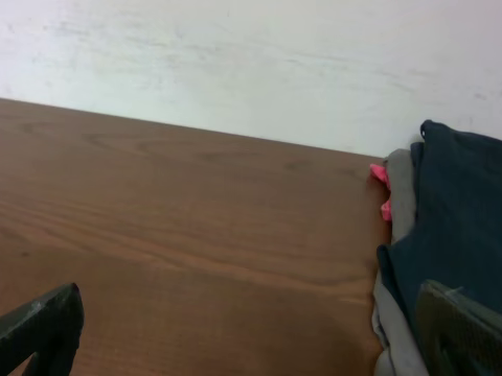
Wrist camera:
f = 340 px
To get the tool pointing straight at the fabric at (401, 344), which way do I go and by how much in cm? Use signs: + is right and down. 11.5, 13.9
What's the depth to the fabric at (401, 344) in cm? 25.0
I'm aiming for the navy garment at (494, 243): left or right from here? right
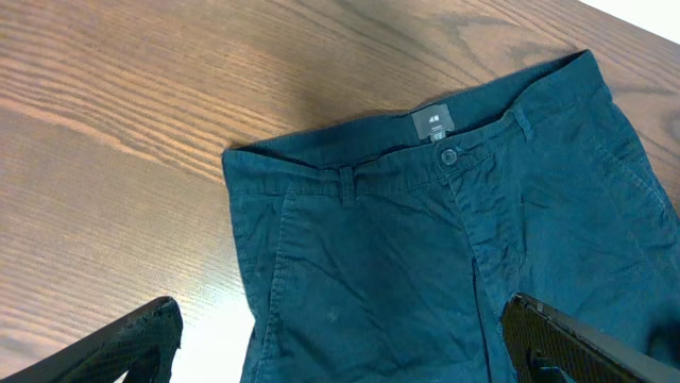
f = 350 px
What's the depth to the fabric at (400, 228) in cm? 35.2
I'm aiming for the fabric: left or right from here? right
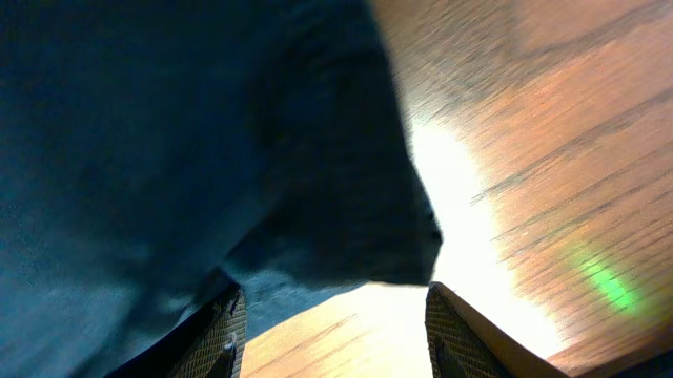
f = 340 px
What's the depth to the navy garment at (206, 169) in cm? 7.6
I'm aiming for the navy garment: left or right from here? left
